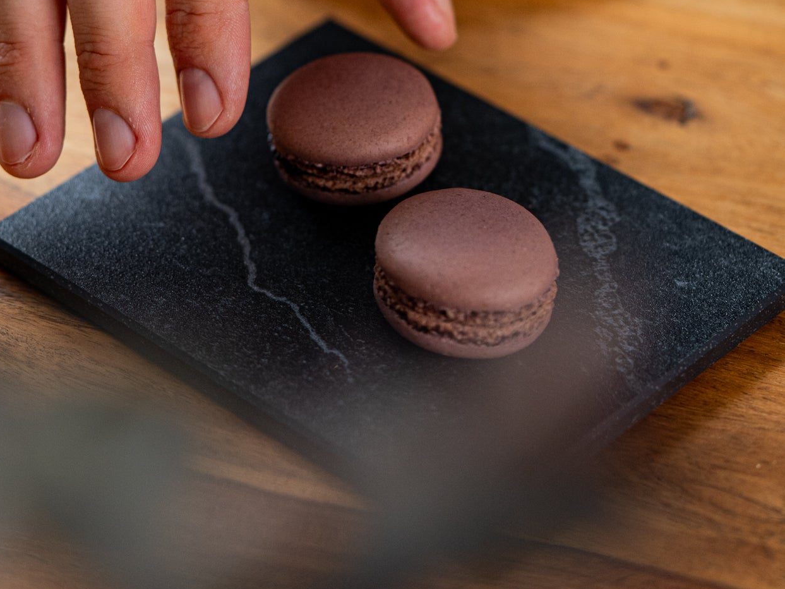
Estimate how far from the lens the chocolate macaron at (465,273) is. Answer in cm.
Around 42.8 cm
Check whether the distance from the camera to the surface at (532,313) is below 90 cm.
Yes
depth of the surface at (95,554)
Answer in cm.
Around 39.8 cm
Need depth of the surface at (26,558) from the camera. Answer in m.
Around 0.398 m
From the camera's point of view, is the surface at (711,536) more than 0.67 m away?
No
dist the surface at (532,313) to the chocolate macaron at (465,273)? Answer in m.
Around 0.019 m
